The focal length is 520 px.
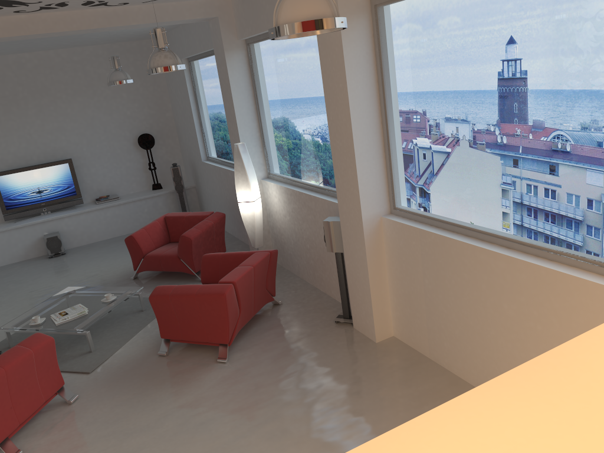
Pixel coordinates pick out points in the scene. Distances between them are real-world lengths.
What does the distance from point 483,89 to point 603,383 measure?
256 centimetres

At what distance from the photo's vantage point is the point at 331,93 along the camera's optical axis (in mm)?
4506

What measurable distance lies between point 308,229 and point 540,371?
4842 mm

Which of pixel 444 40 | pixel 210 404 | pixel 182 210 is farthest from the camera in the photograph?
pixel 182 210

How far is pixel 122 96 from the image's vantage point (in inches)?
398

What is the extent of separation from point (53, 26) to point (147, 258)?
3.12 metres

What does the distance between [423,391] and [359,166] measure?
1902 mm

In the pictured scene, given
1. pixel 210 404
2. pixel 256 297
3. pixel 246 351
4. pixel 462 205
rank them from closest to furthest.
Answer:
pixel 462 205
pixel 210 404
pixel 246 351
pixel 256 297

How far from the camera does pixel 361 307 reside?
5.02m

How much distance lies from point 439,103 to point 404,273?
1.52m

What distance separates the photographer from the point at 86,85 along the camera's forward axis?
9.79 metres

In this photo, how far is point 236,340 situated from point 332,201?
1738mm

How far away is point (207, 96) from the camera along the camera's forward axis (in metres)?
8.68

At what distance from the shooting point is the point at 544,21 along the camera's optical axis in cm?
291

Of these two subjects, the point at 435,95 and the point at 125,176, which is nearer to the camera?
the point at 435,95

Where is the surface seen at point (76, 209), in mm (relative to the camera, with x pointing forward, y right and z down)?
(9745, -4203, -313)

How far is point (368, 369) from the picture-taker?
453 cm

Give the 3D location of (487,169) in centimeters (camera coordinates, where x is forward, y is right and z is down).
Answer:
(357, 127, -39)

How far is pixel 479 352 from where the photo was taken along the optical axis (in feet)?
12.9

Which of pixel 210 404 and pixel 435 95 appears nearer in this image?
pixel 435 95

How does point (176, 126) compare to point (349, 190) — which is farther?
point (176, 126)

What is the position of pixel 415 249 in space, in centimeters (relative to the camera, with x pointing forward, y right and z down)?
(433, 94, 19)

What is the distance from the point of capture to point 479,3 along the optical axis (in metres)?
3.28
